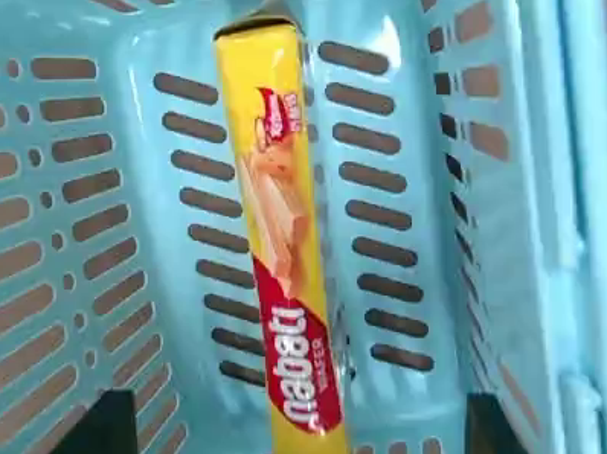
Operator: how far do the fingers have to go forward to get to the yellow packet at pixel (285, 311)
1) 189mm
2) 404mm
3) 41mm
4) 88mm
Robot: 4
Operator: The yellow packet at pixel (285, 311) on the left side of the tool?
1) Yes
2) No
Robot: 1
